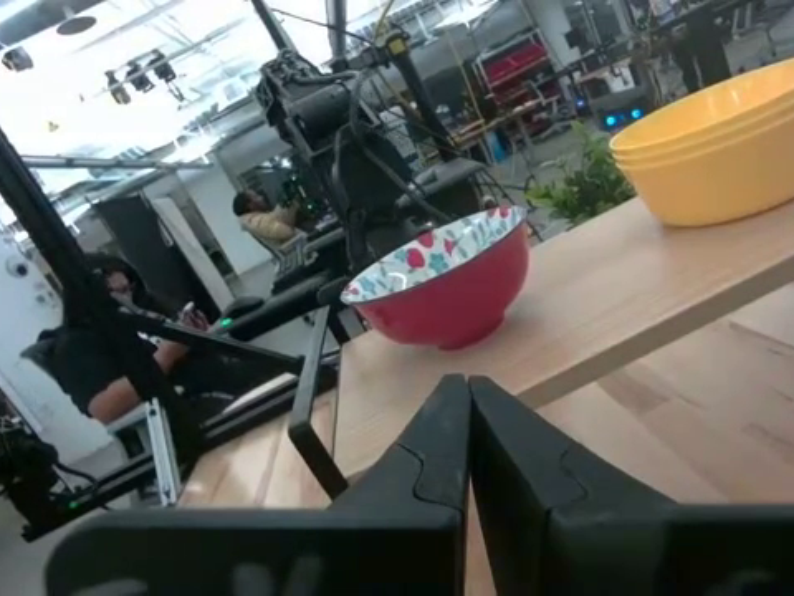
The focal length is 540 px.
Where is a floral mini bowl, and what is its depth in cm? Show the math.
Location: (435, 292)
Endpoints: (378, 329), (528, 243)
Size in the image = √((528 − 378)² + (329 − 243)²) = 173 px
Actual size ≈ 9.5 cm
Depth = focal length × actual size ÷ size in the image = 540 × 9.5 ÷ 173 = 29.7 cm
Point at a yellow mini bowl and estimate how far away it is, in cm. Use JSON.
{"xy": [793, 101], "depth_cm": 26.4}
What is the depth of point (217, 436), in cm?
78.4
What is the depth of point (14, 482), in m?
0.756
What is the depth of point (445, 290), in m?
0.271
